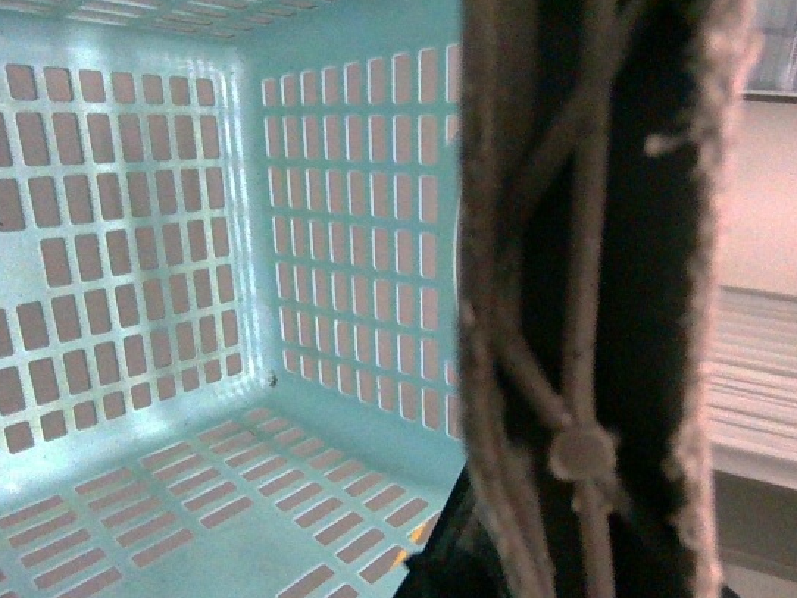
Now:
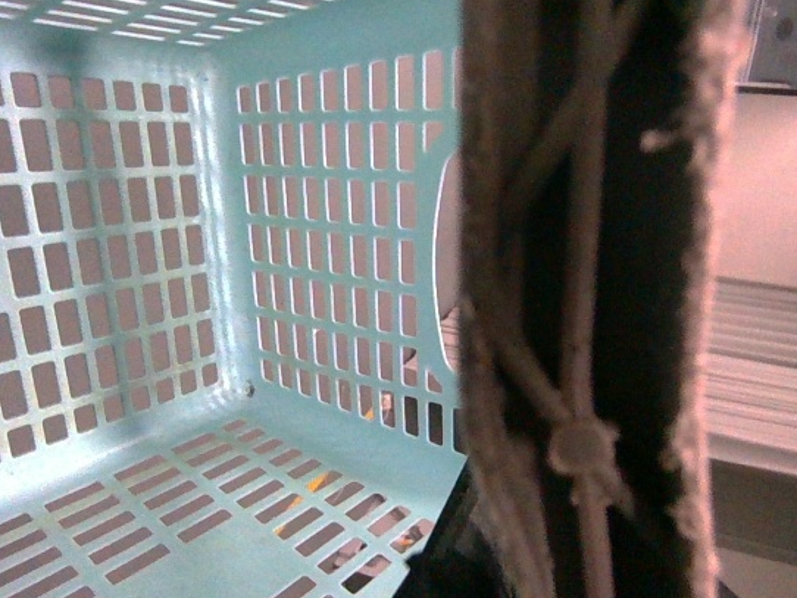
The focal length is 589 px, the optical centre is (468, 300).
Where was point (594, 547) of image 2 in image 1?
on the gripper
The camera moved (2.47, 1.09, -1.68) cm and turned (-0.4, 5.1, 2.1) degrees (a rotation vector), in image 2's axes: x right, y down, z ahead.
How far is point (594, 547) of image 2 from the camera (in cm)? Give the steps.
Match in image 1: it moves with the camera, so can't triangulate
Estimated depth ≈ 5.7 cm
